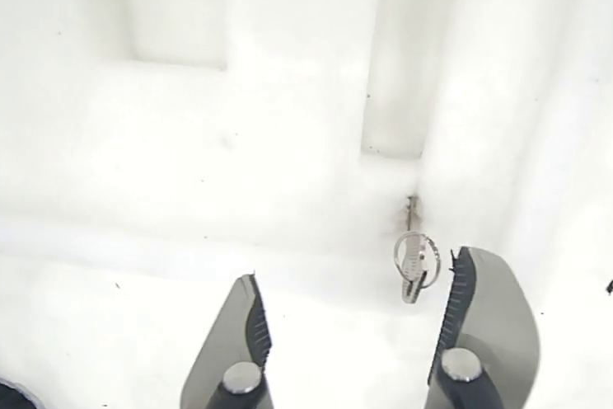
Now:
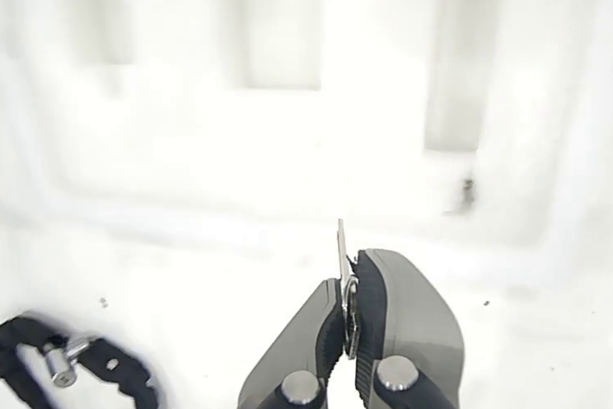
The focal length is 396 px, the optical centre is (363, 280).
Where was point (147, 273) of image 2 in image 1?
[13, 289]
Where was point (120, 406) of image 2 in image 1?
out of view
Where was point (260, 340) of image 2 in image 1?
[167, 362]
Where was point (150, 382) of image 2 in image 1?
out of view
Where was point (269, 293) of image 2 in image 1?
[171, 307]
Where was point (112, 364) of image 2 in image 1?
out of view
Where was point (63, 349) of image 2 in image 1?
out of view
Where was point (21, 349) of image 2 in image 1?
out of view
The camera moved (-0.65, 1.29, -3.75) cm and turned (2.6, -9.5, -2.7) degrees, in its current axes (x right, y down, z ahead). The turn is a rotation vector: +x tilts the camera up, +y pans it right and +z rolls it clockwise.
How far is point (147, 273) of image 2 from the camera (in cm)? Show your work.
Match in image 1: (13, 289)
Lens distortion: too large to triangulate
Depth by eye ≈ 30.0 cm
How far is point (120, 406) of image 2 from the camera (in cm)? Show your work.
Match in image 1: out of view, so can't triangulate
Depth by eye ≈ 39.5 cm
